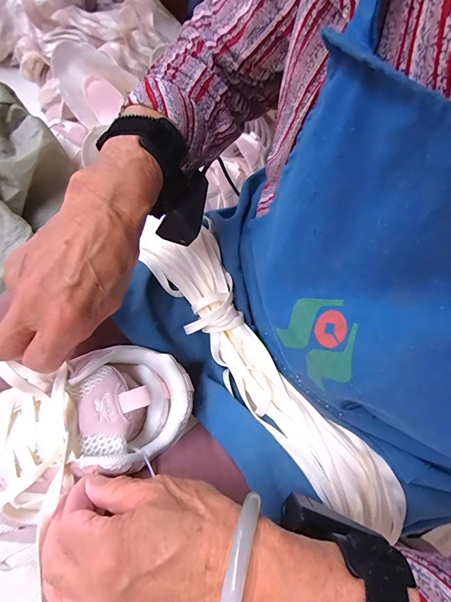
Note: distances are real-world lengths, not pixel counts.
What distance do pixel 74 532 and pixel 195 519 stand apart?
66 millimetres

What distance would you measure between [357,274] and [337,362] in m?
0.059

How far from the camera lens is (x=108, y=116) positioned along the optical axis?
0.769m

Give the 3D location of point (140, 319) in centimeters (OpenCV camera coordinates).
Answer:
(-8.0, 1.7, 31.8)

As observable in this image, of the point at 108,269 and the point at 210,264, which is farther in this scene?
the point at 210,264

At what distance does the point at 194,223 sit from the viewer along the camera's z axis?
0.922ft

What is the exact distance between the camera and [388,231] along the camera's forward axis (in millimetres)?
180

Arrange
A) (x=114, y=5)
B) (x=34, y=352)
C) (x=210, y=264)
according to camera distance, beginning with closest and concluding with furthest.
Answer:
1. (x=34, y=352)
2. (x=210, y=264)
3. (x=114, y=5)

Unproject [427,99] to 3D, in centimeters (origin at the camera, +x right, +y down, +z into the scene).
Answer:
(8.3, -8.3, 13.9)

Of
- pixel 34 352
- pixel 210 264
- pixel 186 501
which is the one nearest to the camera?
pixel 186 501

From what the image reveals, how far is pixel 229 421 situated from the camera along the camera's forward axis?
302 mm

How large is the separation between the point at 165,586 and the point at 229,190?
0.577 m

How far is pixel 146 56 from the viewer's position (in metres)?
1.015

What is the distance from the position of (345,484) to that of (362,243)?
0.650 ft

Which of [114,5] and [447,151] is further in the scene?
[114,5]

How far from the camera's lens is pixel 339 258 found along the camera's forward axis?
0.217 m

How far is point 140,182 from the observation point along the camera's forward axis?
23.1cm

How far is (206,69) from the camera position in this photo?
0.882ft

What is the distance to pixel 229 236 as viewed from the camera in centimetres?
37.2

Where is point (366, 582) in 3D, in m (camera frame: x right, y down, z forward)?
(0.069, 0.137, 0.166)

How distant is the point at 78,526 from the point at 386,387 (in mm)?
188

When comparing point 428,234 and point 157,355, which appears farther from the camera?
point 157,355

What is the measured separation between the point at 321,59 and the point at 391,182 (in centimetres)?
9.6
